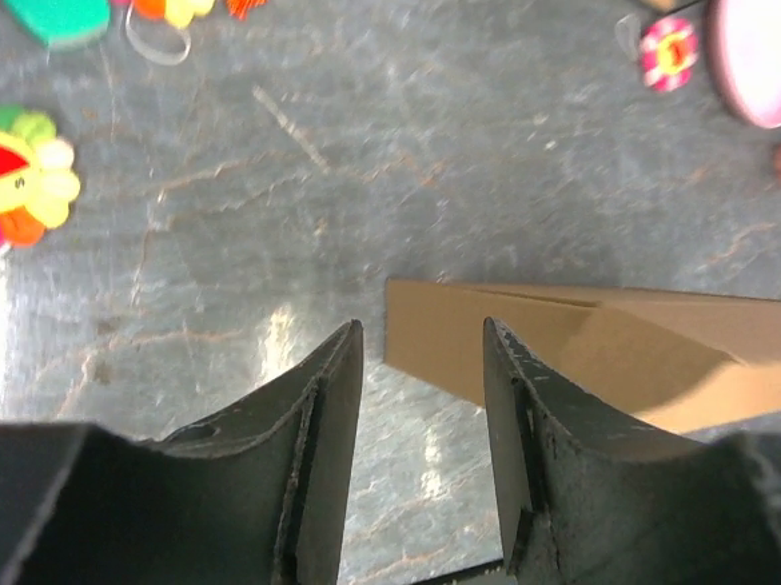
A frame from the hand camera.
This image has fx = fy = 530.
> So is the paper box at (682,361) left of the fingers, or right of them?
right
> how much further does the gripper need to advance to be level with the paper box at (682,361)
0.7 centimeters
